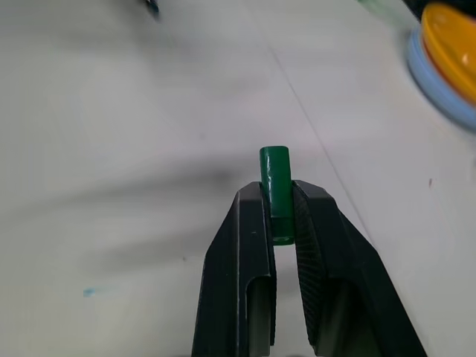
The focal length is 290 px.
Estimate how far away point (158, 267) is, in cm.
16.4
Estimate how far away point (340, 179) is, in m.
0.264
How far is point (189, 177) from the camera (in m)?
0.202
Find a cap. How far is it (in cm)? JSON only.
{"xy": [275, 186], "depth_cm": 9.7}
